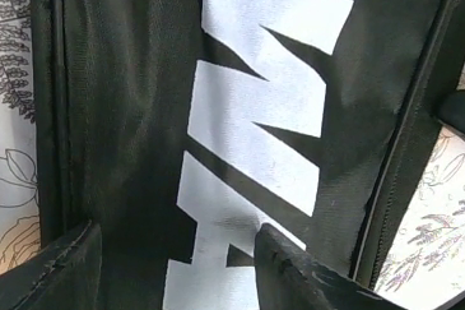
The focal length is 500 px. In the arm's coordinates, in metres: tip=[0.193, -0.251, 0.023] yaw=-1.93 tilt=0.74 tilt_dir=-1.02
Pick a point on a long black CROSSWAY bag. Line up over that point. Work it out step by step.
Long black CROSSWAY bag: pixel (252, 24)
Where the gripper would land: (173, 235)
Error right in the image ~ 0.022 m
Error up in the image ~ 0.061 m
Image right, in the arm's axes = (cos(yaw), sin(yaw)) = (cos(-1.93), sin(-1.93)) = (-0.352, -0.936)
Image up, in the arm's axes = (-sin(yaw), cos(yaw)) = (0.936, -0.352)
Move = error right * image right + error up * image up = 0.022 * (-0.352, -0.936) + 0.061 * (0.936, -0.352) = (0.049, -0.042) m
Target = tip + move = (0.193, -0.251) + (0.049, -0.042) = (0.242, -0.293) m
Length of the move = sqrt(0.049**2 + (-0.042)**2) = 0.065 m
Already lined up (within 0.02 m)? 0.065 >= 0.02, so no
